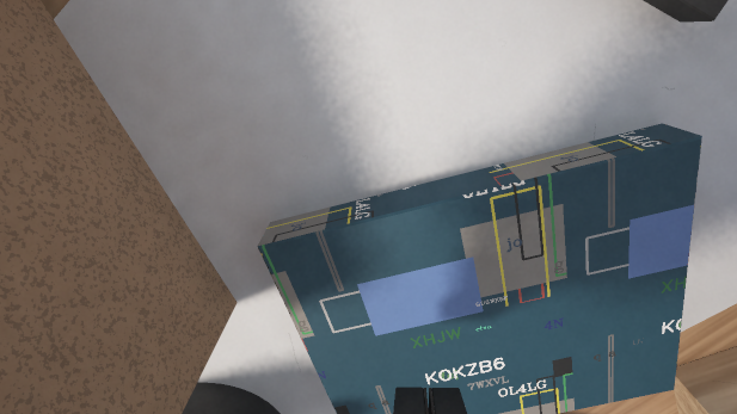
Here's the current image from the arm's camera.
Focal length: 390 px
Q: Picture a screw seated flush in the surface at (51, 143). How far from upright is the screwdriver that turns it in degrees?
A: 90 deg
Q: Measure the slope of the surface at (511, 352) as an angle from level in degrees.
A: 0 deg
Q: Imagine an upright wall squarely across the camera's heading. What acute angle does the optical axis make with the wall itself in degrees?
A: 24 deg
